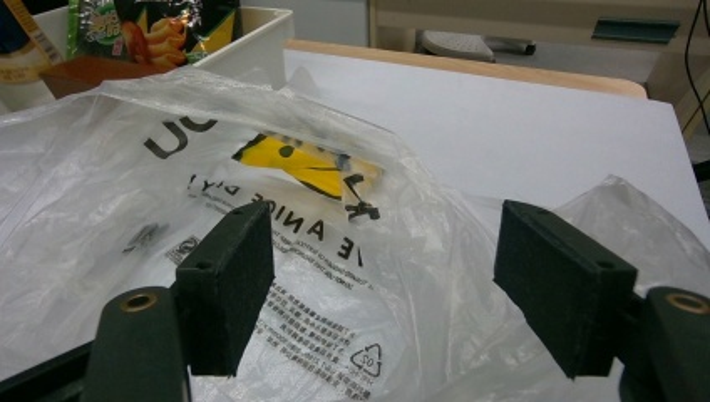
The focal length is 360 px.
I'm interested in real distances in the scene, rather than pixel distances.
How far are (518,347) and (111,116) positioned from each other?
0.836 ft

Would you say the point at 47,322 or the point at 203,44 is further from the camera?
the point at 203,44

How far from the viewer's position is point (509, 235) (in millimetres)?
95

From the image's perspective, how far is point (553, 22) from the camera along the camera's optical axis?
1.228 metres

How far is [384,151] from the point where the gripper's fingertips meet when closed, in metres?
0.095

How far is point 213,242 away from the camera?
0.259ft

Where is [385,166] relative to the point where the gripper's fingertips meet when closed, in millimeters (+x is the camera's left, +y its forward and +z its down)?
(-9, 91, -28)

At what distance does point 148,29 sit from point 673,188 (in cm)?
46.7

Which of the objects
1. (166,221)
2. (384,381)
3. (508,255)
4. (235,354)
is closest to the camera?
(235,354)

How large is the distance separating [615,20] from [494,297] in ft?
4.487

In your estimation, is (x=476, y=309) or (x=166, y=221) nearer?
(x=476, y=309)

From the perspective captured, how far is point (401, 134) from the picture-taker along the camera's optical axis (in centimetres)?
33.4

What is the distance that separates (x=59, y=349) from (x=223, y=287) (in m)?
0.189

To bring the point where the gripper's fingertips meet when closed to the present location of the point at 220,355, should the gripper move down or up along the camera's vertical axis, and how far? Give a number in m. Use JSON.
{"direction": "down", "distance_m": 0.022}

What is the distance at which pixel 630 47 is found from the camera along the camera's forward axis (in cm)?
117.8

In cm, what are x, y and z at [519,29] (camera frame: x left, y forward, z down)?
(-59.5, 128.9, -61.6)

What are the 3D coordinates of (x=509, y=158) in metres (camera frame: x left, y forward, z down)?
(-0.130, 0.300, -0.036)

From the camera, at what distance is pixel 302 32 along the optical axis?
162.2 centimetres

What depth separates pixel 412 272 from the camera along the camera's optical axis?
0.710ft

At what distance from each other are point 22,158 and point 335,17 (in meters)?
1.508

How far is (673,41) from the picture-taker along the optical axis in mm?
1114

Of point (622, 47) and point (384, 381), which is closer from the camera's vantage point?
point (384, 381)

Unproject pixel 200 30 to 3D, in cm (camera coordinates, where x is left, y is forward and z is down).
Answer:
(14.5, 34.1, -16.2)

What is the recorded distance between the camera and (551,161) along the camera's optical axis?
0.294 metres

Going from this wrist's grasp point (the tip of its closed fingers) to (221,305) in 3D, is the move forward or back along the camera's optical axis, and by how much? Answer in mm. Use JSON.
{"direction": "back", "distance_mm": 44}

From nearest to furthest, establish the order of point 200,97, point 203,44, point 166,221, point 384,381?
point 384,381 < point 200,97 < point 166,221 < point 203,44

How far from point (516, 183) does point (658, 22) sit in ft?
4.168
